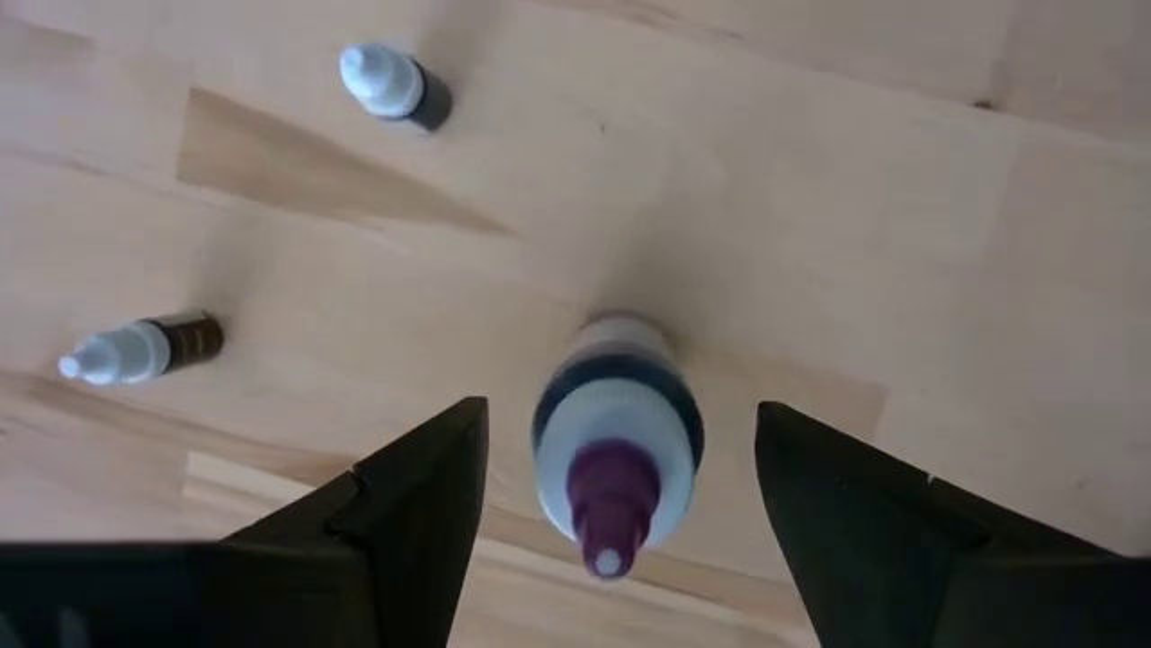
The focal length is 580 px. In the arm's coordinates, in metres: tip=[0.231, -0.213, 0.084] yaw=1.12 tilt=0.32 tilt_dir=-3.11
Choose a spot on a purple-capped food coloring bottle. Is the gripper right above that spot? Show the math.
Purple-capped food coloring bottle: pixel (615, 452)
Going straight down, the gripper lands at: (634, 431)
Gap right in the picture ≈ -0.002 m
Gap up in the picture ≈ 0.000 m
Picture right, in the arm's axes = (cos(yaw), sin(yaw)) = (cos(1.12), sin(1.12)) = (0.436, 0.900)
Picture up, in the arm's axes = (-sin(yaw), cos(yaw)) = (-0.900, 0.436)
Move = gap right × picture right + gap up × picture up = -0.002 × (0.436, 0.900) + 0.000 × (-0.900, 0.436) = (-0.001, -0.002) m
New position = tip + move = (0.231, -0.213) + (-0.001, -0.002) = (0.230, -0.215) m
Distance to move = √((-0.001)² + (-0.002)²) = 0.002 m
Lined up (within 0.02 m)? 0.002 < 0.02, so yes
